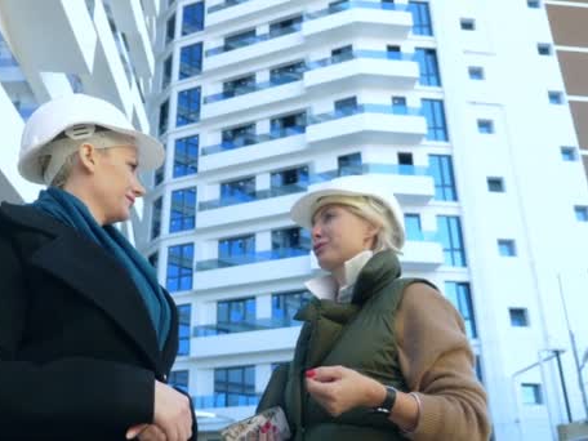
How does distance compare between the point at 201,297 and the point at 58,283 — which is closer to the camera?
the point at 58,283

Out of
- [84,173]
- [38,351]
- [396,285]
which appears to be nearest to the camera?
[38,351]

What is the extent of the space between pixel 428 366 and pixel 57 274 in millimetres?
1060

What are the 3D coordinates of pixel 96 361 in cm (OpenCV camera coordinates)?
(-41, 29, 126)

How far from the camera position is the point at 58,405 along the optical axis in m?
1.19

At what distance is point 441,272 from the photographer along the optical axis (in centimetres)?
2347

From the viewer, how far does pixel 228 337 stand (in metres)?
23.6

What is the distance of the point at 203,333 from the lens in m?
24.2

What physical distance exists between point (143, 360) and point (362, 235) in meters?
1.18

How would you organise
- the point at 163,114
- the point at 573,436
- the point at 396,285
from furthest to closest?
the point at 163,114
the point at 573,436
the point at 396,285

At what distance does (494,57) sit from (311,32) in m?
8.29

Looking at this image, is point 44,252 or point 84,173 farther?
point 84,173

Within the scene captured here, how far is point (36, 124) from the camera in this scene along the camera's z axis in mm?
1776

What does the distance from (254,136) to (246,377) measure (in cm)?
1067

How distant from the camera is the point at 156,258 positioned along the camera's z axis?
1095 inches

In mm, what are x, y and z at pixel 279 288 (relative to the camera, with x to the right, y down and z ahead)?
(-584, 2639, 24115)

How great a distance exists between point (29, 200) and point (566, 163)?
81.8 feet

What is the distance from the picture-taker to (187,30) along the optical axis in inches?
1270

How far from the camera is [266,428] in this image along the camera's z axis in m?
2.09

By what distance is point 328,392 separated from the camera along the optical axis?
5.12ft

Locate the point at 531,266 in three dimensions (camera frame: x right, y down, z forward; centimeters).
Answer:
(903, 174, 2406)

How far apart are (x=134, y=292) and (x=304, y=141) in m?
25.0
